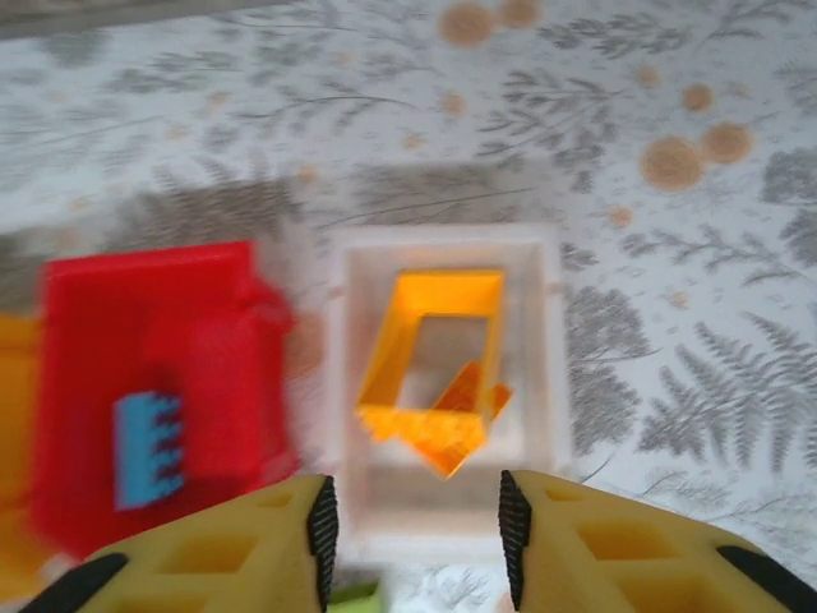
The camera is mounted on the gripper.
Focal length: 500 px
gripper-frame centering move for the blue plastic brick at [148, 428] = left: 16 centimeters, down: 12 centimeters
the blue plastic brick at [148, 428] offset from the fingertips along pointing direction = 17 centimeters
